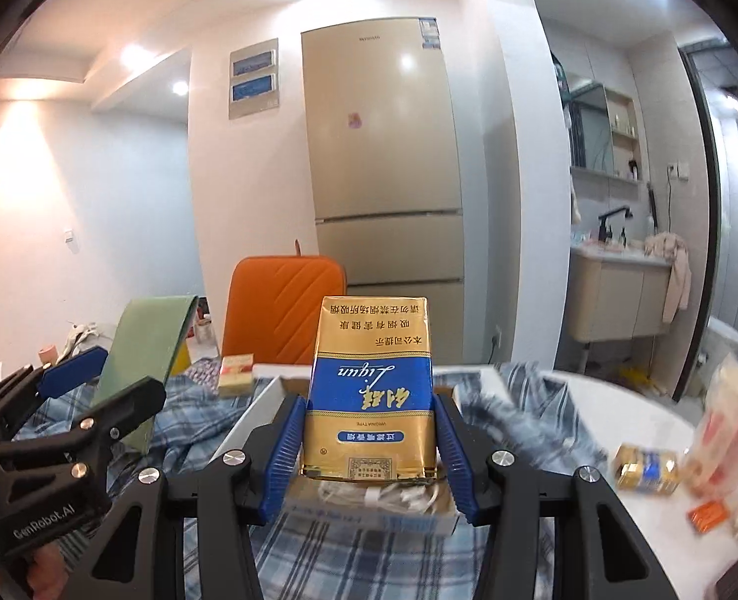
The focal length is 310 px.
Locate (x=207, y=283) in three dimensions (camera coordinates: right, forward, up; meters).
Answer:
(-1.010, 1.708, 0.115)

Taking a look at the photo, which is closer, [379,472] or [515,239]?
[379,472]

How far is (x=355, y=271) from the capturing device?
108.1cm

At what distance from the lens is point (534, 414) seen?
0.323 m

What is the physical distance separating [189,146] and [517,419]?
2.031 metres

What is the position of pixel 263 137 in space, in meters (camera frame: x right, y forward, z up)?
(-0.567, 1.420, 0.894)

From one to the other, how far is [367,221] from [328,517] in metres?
0.932

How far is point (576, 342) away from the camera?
151.3 centimetres

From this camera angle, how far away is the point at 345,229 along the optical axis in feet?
3.413

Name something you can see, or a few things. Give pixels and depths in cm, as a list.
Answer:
- gold-blue carton [371,388]: 11.9 cm
- plaid shirt [369,556]: 18.5 cm
- white bench [591,407]: 32.0 cm

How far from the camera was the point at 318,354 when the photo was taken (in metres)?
0.131

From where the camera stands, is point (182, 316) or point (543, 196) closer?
point (182, 316)

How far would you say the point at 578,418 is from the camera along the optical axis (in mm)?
300

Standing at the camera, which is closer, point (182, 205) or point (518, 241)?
point (518, 241)

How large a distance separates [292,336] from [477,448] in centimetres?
54.0

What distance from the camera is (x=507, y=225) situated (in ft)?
3.921

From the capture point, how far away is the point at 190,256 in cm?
297.2

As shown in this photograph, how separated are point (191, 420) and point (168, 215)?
315.0 cm
